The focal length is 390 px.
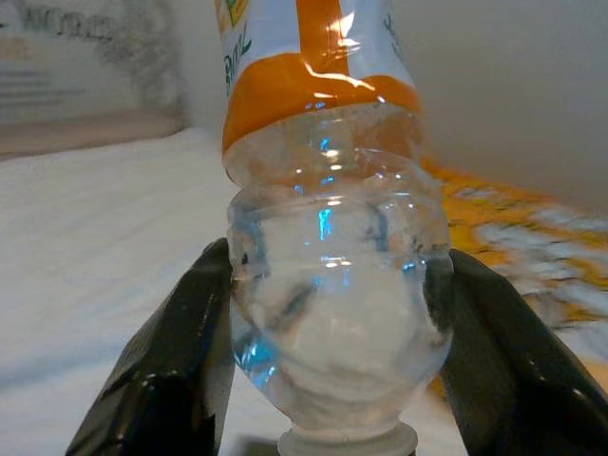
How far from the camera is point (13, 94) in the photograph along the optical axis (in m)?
0.826

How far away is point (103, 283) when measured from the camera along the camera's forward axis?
43.1 centimetres

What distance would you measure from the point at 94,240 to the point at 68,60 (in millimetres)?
642

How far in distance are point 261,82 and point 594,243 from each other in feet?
3.135

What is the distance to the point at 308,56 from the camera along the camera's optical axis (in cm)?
7.6

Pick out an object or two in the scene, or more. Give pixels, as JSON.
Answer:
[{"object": "bottle", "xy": [332, 276]}]

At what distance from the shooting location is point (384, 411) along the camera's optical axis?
83mm

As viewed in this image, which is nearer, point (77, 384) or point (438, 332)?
point (438, 332)

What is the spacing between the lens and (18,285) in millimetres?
404

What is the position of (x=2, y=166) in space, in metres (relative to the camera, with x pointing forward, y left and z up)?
(0.762, 0.601, 0.118)

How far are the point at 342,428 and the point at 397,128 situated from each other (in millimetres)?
66

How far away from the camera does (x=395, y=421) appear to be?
0.088 meters

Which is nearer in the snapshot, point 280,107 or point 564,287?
point 280,107

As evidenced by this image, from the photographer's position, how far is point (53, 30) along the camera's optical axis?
0.880m

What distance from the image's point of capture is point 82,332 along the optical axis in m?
0.351

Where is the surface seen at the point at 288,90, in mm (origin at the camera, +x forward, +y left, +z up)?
(76, 3, 27)

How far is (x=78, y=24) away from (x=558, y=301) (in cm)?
114.7

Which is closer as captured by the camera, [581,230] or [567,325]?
[567,325]
